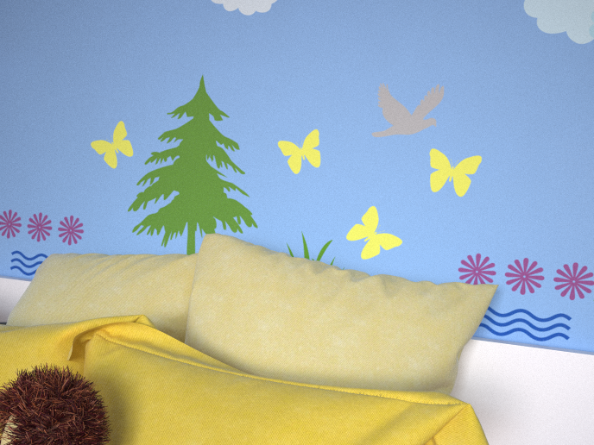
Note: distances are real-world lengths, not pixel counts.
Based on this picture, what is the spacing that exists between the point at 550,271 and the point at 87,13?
129 cm

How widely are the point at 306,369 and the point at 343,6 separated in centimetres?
85

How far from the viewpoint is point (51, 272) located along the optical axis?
1.68m

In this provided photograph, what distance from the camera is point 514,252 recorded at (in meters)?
1.54

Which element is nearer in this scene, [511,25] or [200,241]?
[511,25]

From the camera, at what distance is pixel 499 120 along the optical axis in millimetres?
1568

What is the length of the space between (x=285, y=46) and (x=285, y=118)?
16 cm

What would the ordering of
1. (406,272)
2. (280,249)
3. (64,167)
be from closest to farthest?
(406,272) < (280,249) < (64,167)

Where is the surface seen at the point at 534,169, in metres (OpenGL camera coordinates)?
(0.48, 0.11, -1.53)

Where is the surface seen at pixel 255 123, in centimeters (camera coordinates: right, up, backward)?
(-9, 23, -178)

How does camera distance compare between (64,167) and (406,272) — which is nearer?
(406,272)

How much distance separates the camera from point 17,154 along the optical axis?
2033 millimetres

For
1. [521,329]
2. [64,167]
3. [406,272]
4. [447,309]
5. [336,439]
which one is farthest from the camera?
[64,167]

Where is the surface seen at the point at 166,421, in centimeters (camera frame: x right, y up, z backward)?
(-18, -28, -105)

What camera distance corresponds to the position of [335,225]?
1.69 meters

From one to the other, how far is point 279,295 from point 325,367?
169mm

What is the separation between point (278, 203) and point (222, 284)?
0.36 meters

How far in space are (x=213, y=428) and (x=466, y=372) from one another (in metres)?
0.64

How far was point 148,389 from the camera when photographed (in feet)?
3.65

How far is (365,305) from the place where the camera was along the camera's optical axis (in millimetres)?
1362

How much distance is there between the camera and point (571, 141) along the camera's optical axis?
1.51 metres

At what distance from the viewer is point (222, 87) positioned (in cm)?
182

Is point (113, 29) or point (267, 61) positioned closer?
point (267, 61)
